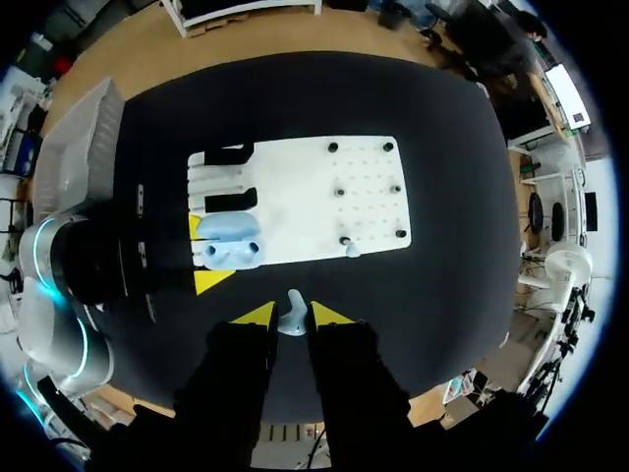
The estimated depth of the spot at pixel (175, 166) from the camera is 25.6 cm.
The range from the camera to the spot at pixel (157, 342) is 25.5 cm.
From the lens, the spot at pixel (202, 341) is about 25.9 cm away.
The distance from the camera to the spot at pixel (346, 292) comes out to 26.8 cm.
The depth at the spot at pixel (339, 95) is 26.5 cm.
